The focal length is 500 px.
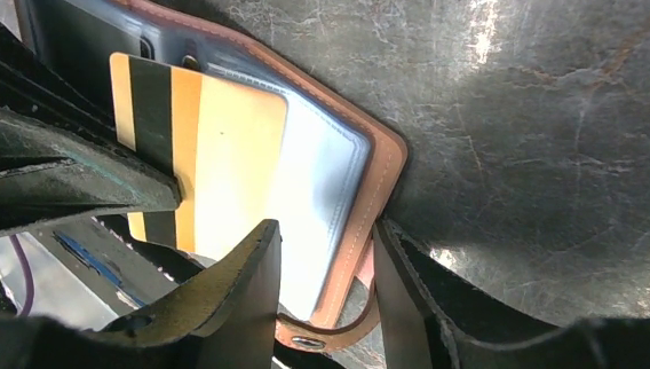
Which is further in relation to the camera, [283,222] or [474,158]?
[283,222]

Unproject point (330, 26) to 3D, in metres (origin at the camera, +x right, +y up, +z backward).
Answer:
(0.001, 0.041, -0.127)

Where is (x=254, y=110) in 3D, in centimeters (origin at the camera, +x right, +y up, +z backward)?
(-2.1, 2.2, -14.6)

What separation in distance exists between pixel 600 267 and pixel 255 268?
0.251ft

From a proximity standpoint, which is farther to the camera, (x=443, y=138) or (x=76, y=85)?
(x=76, y=85)

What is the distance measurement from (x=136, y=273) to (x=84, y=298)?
177 mm

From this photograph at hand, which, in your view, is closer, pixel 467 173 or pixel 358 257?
pixel 467 173

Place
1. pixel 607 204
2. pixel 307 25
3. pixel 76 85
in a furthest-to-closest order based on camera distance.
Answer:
1. pixel 76 85
2. pixel 307 25
3. pixel 607 204

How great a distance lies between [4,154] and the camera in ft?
0.525

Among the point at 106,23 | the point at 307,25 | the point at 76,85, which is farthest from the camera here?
the point at 76,85

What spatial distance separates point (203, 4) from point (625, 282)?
0.140 m

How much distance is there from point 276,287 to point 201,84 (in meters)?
0.063

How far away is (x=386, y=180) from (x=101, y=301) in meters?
0.380

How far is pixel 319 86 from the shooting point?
137 mm

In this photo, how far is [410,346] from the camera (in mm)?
85

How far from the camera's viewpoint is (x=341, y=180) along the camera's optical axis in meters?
0.143

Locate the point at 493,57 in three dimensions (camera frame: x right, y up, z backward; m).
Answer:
(0.036, 0.027, -0.103)

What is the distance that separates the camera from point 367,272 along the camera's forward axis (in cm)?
16.6

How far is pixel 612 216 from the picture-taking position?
10.3cm

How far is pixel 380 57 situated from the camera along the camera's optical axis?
121 millimetres

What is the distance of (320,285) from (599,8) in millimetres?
122

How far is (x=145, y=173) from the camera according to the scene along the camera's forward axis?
16.5 cm

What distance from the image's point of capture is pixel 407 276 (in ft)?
0.319
